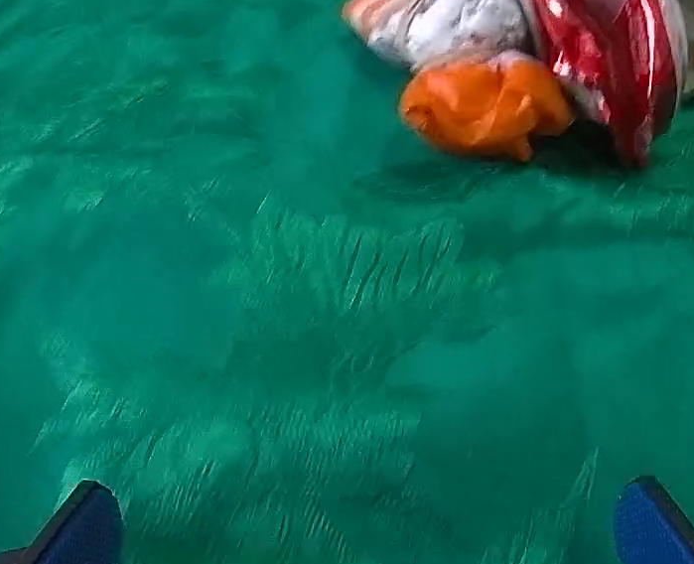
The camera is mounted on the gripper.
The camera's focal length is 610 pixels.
The spot at pixel (1, 11) lies at roughly 26 cm from the camera.
The spot at pixel (461, 68) has a depth from the camera of 18 cm.
The spot at pixel (527, 515) has a depth from the camera of 12 cm.
Relative to the camera, the spot at pixel (431, 494) sits at a depth of 12 cm.
Comparing how far the spot at pixel (485, 163) and the spot at pixel (361, 310) are from the camera, the farther is the spot at pixel (485, 163).
The distance separating the spot at pixel (485, 163) and the spot at pixel (622, 280) is roughly 6 cm.
The camera is separated from the spot at pixel (622, 280) by 16 cm.
